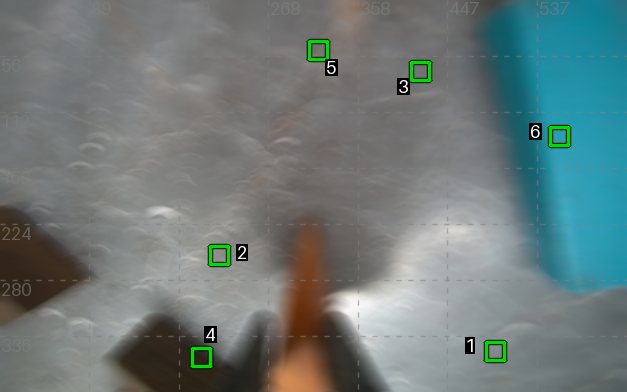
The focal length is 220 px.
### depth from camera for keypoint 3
7.9 cm

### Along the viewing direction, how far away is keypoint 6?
6.6 cm

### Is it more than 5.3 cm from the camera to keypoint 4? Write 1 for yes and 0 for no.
1

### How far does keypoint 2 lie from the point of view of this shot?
11.6 cm

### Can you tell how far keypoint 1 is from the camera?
10.0 cm

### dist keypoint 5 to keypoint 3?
3.8 cm

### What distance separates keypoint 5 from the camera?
8.4 cm

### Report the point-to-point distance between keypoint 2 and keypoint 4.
6.4 cm

